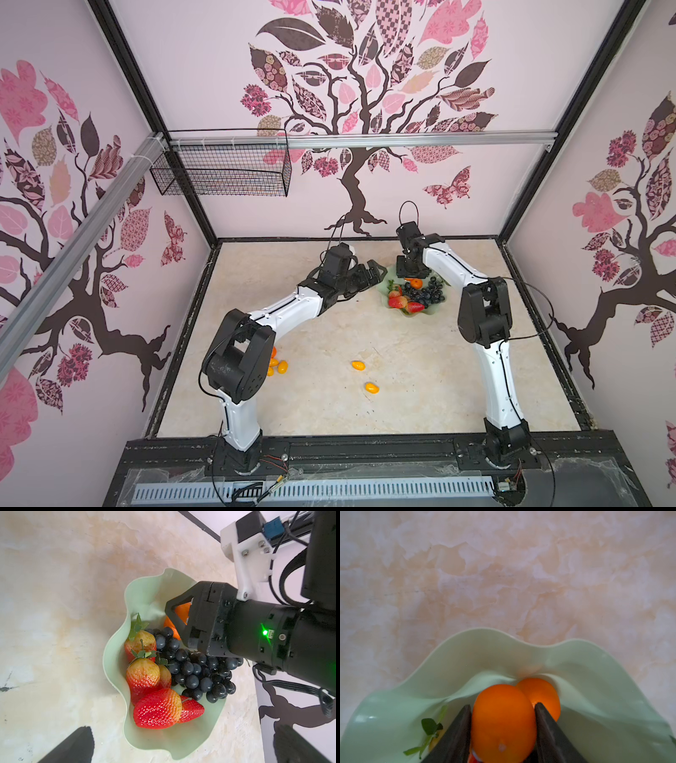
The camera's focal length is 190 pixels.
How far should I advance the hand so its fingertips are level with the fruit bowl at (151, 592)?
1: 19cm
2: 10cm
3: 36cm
1
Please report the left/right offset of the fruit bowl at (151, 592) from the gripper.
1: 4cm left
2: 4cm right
1
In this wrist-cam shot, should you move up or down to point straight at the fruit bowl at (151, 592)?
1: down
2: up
2
